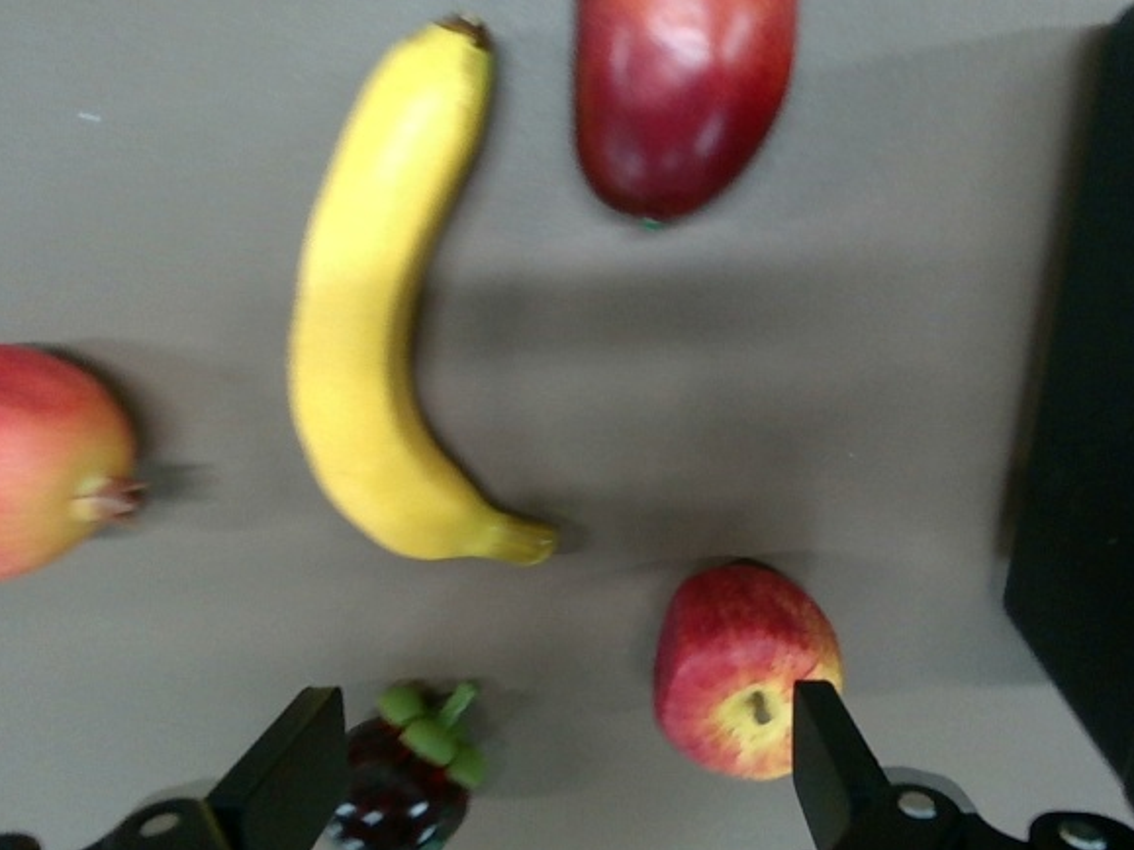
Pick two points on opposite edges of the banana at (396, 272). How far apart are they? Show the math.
Real size ≈ 16.3 cm
Edge pixels: (371, 75), (434, 559)
Size in pixels = sqrt((434 - 371)^2 + (559 - 75)^2) = 488 px
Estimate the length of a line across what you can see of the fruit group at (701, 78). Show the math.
Real size ≈ 6.0 cm
Edge pixels: (574, 78), (788, 78)
Size in pixels = 788 - 574 = 214 px
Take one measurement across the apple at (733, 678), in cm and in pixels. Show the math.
Real size ≈ 7.2 cm
Edge pixels: (687, 755), (792, 583)
Size in pixels = sqrt((792 - 687)^2 + (755 - 583)^2) = 202 px
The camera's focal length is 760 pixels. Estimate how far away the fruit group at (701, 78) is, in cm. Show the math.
Depth = focal length * real size / size in pixels = 760 * 6.0 / 214 = 21.3 cm
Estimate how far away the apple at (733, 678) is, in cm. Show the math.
Depth = focal length * real size / size in pixels = 760 * 7.2 / 202 = 27.1 cm
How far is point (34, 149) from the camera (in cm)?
25.5
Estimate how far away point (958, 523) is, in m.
0.304
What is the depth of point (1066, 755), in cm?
34.4
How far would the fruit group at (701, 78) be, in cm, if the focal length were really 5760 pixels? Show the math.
Depth = focal length * real size / size in pixels = 5760 * 6.0 / 214 = 161.5 cm
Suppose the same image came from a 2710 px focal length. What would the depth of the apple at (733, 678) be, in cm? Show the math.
Depth = focal length * real size / size in pixels = 2710 * 7.2 / 202 = 96.6 cm
